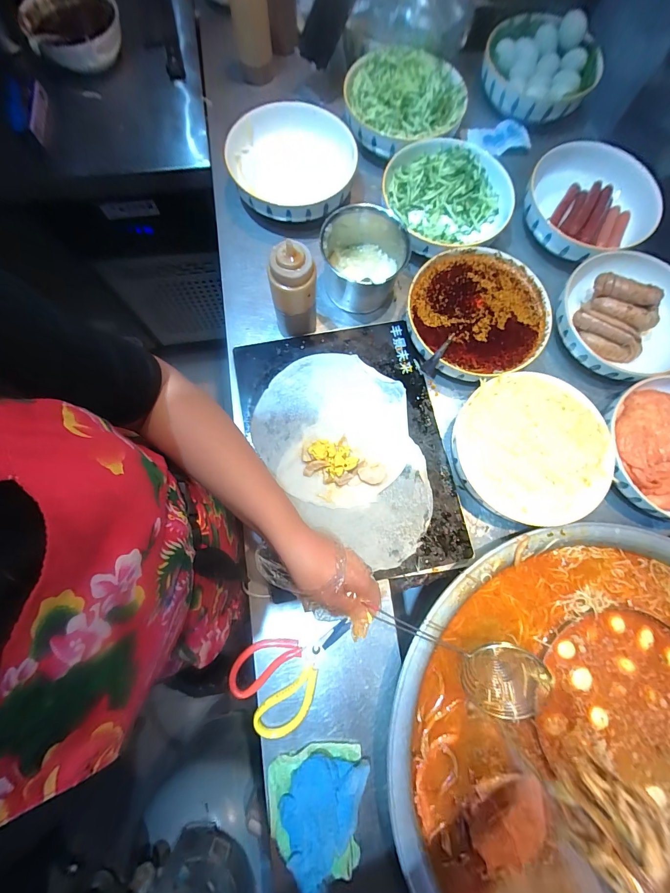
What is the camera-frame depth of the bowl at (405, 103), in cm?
66.5
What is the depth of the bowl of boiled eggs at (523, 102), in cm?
72.9
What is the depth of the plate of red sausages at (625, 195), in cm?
65.6
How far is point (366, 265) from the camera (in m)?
0.53
